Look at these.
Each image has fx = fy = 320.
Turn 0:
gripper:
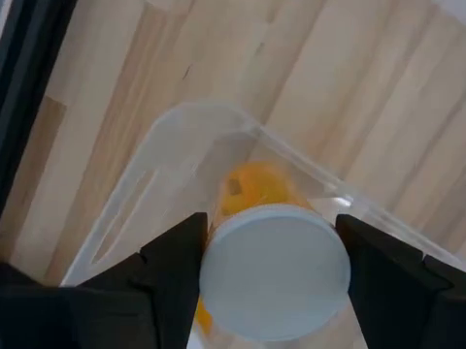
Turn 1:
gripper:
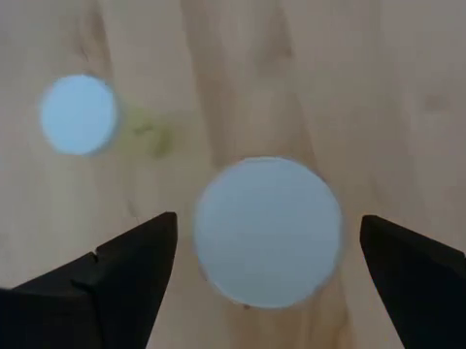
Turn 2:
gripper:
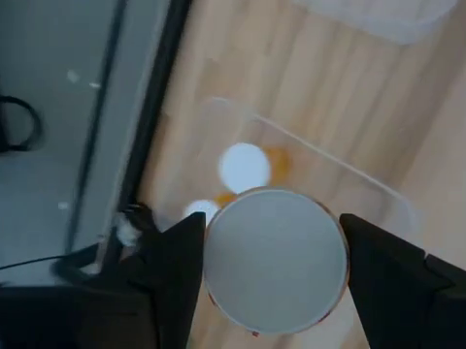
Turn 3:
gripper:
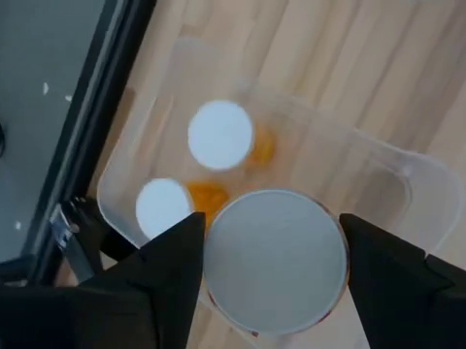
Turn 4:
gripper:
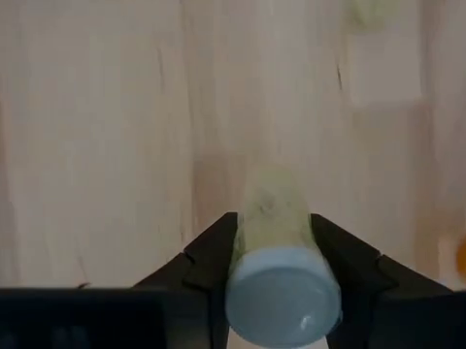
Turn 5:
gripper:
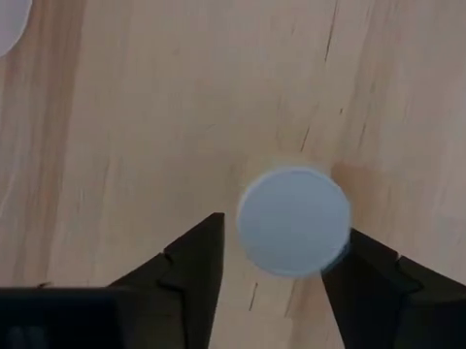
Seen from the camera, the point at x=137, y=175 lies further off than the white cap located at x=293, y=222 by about 6 cm.
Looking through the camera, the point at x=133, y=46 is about 13 cm away.
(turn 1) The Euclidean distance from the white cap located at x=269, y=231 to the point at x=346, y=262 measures 8 cm.
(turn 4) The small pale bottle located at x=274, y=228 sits 8 cm from the camera.
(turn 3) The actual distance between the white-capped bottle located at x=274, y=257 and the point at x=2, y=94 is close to 199 cm.
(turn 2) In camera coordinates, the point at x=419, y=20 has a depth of 25 cm.
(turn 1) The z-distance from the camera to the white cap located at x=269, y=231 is 10 cm.
